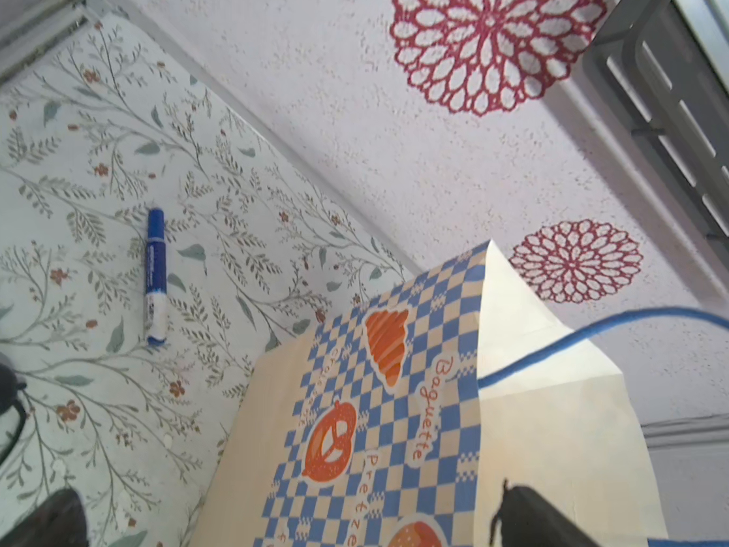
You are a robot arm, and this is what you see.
How far would my fingertips travel in a straight line to get to the blue marker at x=155, y=251, in mm? No need to be exact. Number only. -> 358
